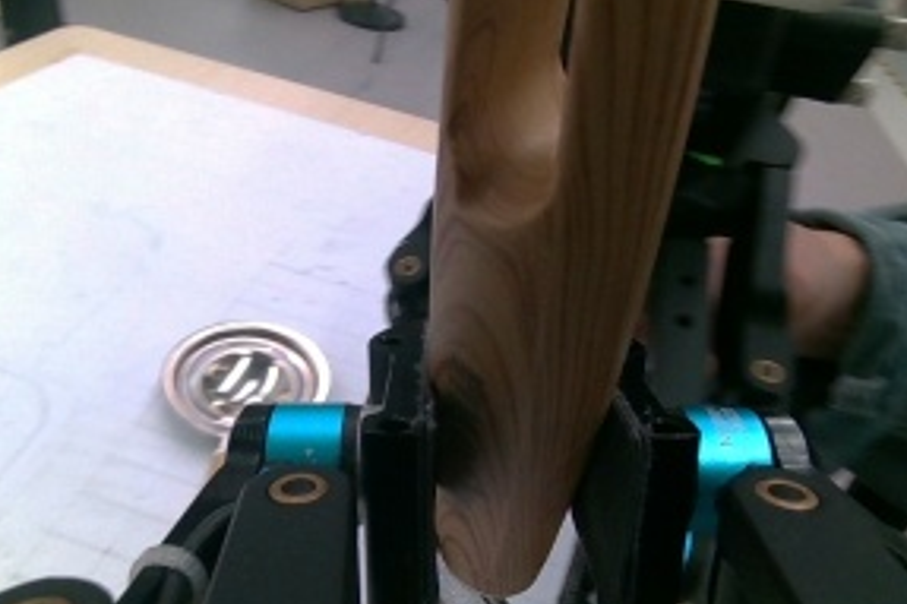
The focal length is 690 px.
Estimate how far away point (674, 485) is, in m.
0.07
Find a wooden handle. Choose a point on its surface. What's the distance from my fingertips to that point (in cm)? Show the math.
Where the fingertips would meet: pixel (496, 385), depth ≈ 11.2 cm
Wooden handle: pixel (541, 276), depth ≈ 7.2 cm
Forward = object depth - fingertip depth = 7.2 - 11.2 = -4.0 cm
Right of the fingertips ≈ 0.1 cm
Down from the fingertips ≈ -1.4 cm
Straight-line distance = √(forward² + right² + down²) = √((-4.0)² + 0.1² + (-1.4)²) = 4.2 cm
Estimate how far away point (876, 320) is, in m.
0.23
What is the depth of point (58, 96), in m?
0.51
